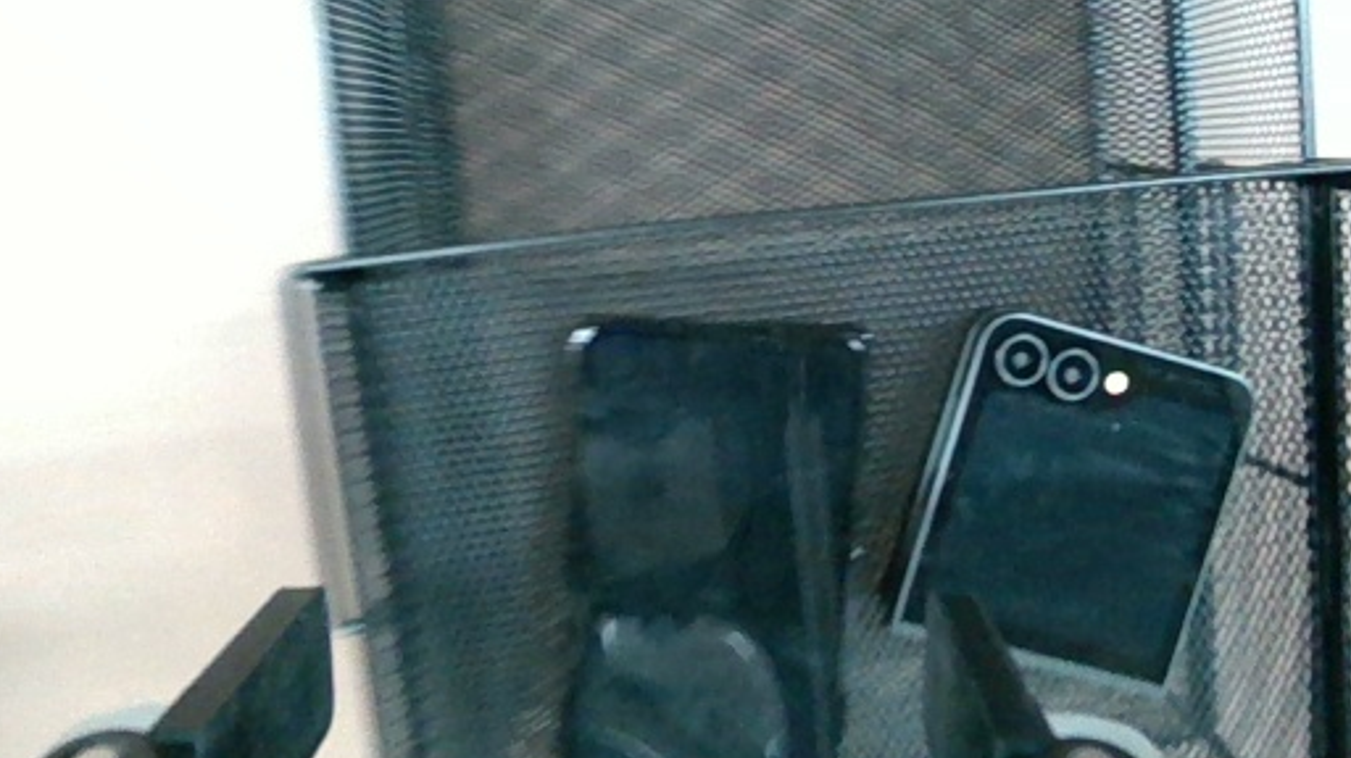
[request] the depth at the long slim black phone at pixel (712, 535) (inches)?
[reply] Around 9.6 inches.
[request] Width across the small squarish black phone at pixel (1083, 496), please. (in inches)
[reply] I'd estimate 2.8 inches.
[request] how far away is the small squarish black phone at pixel (1083, 496) from the camera in this shot
(in inches)
[reply] Maybe 9.5 inches.
